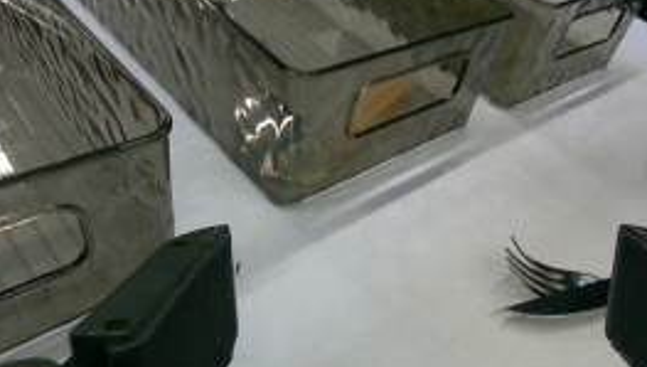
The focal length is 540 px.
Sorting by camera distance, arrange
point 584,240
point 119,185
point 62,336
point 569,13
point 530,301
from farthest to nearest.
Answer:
point 569,13, point 584,240, point 530,301, point 62,336, point 119,185

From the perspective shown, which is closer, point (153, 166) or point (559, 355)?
point (153, 166)

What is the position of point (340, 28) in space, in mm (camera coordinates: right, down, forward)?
(14, -114, 404)

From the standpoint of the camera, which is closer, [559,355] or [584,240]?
[559,355]

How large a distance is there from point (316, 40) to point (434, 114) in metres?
0.125

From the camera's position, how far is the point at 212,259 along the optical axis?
89 millimetres

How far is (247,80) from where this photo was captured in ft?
0.792

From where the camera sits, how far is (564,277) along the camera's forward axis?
0.823 feet

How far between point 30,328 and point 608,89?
0.406 meters

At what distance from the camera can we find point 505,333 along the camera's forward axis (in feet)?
0.743

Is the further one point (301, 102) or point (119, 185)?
point (301, 102)

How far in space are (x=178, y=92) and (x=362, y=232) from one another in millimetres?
130

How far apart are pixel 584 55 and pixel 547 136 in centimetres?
8.3

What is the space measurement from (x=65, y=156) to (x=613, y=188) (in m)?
0.305

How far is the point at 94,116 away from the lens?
247 millimetres

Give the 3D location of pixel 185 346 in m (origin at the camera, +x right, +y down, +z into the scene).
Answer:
(-0.020, 0.023, 0.078)

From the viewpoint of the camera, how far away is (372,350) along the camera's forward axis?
0.700 feet

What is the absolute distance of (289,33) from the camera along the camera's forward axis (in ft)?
1.268

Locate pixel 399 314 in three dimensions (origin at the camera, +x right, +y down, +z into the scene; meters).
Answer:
(0.033, 0.057, 0.227)

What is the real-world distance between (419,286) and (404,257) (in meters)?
0.018

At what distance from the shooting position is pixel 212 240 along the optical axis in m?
0.093

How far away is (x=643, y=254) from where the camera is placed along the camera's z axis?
0.083 m

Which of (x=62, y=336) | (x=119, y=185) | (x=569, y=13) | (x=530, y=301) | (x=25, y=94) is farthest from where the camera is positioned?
(x=569, y=13)
